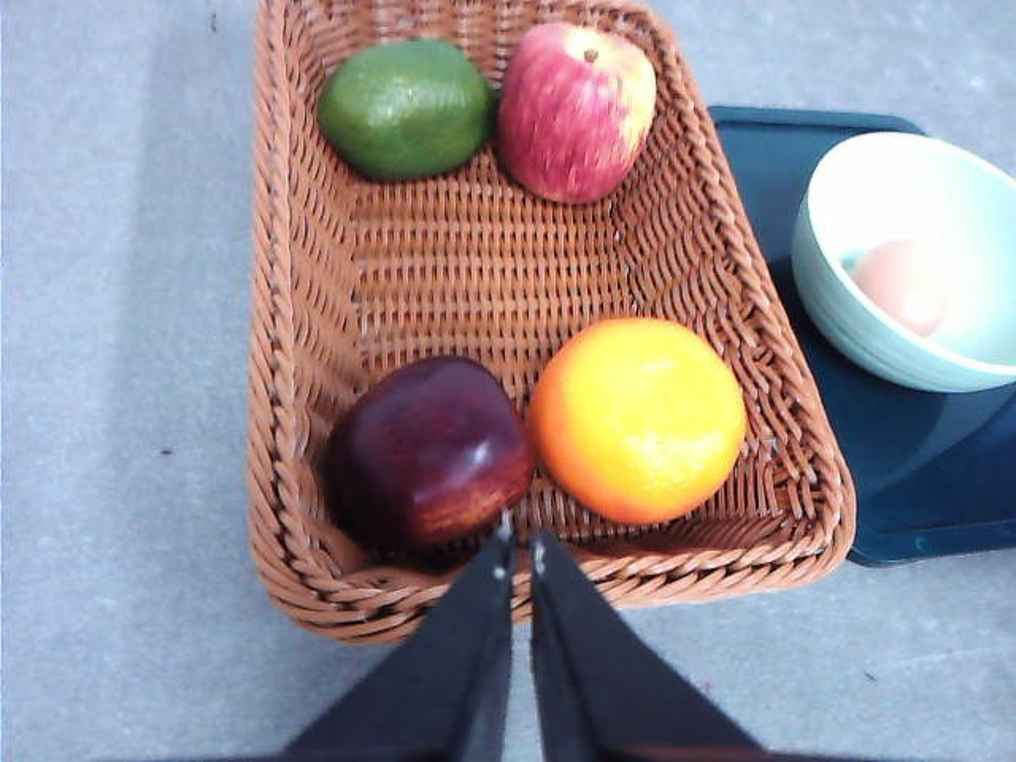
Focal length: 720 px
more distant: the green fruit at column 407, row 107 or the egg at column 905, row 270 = egg
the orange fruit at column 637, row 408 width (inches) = 2.9
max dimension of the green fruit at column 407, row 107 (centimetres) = 7.8
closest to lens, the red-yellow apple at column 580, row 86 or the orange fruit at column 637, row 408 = orange fruit
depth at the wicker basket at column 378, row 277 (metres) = 0.318
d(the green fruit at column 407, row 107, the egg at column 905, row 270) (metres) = 0.258
